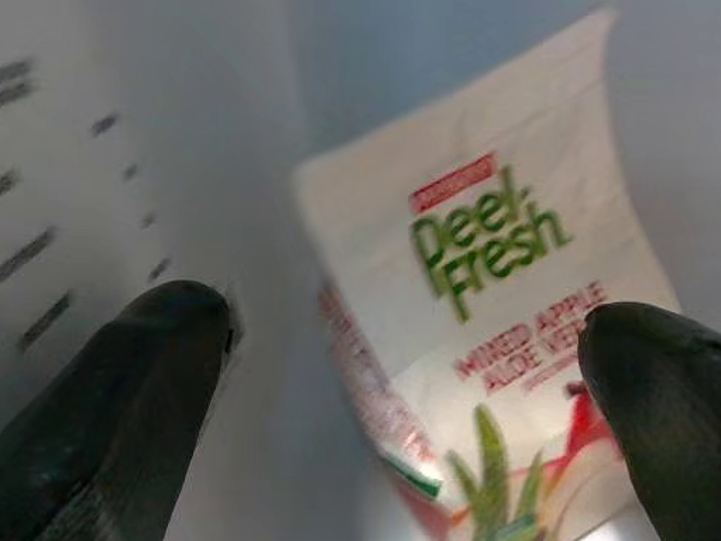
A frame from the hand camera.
Need depth of the surface at (16, 455) from the camera. A rough figure will do. Spell it out. -> Six centimetres
Need depth of the surface at (614, 343) from the camera. A rough figure will do. Spell it out. -> Nine centimetres
Need depth of the surface at (704, 497) from the camera. A rough figure will do. Spell it out. -> Seven centimetres
Need depth of the surface at (658, 334) from the camera. A rough figure will do. Spell it out. -> Eight centimetres
Need depth of the surface at (696, 332) from the camera. A rough figure will do. Spell it out. -> Eight centimetres
Need depth of the surface at (711, 377) from the camera. A rough figure will do. Spell it out. -> Seven centimetres
